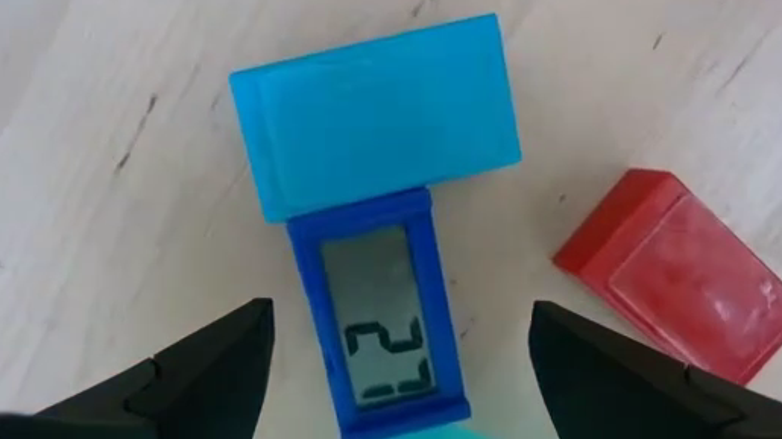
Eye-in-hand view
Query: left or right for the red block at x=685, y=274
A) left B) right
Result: B
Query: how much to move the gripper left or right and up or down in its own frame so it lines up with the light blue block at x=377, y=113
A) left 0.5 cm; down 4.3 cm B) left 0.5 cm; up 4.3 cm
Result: B
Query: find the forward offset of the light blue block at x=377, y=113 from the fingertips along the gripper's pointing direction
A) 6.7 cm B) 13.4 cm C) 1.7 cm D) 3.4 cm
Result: C
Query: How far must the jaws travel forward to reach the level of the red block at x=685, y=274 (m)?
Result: 0.019 m
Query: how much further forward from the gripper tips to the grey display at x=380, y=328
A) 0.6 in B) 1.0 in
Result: A
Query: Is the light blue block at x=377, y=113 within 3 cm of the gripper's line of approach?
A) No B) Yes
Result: A
